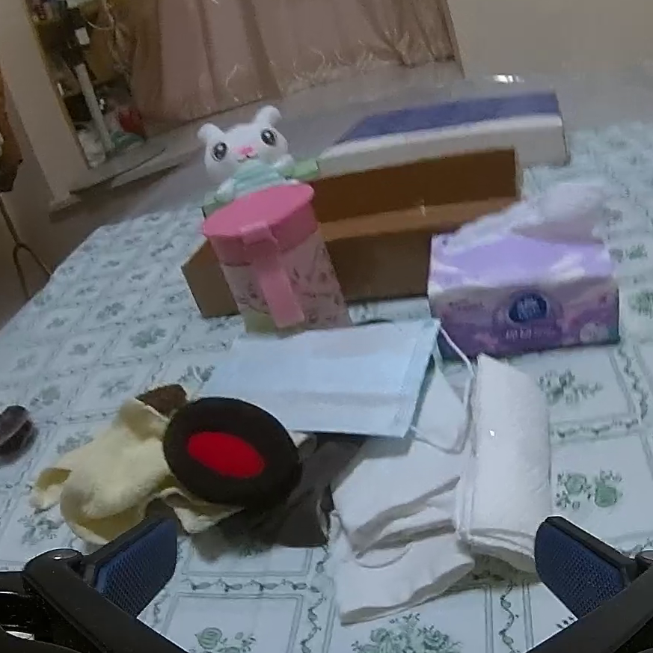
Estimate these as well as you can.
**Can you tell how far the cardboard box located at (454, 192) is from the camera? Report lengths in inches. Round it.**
Seen from the camera, the cardboard box located at (454, 192) lies at a depth of 25 inches.

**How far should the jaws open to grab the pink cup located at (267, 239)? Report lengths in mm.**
To grasp the pink cup located at (267, 239), the gripper must open about 82 millimetres.

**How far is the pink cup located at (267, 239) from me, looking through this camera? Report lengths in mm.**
In this image, the depth of the pink cup located at (267, 239) is roughly 382 millimetres.

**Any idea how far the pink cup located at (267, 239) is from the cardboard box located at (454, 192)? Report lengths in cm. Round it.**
The real-world distance between the pink cup located at (267, 239) and the cardboard box located at (454, 192) is approximately 34 centimetres.

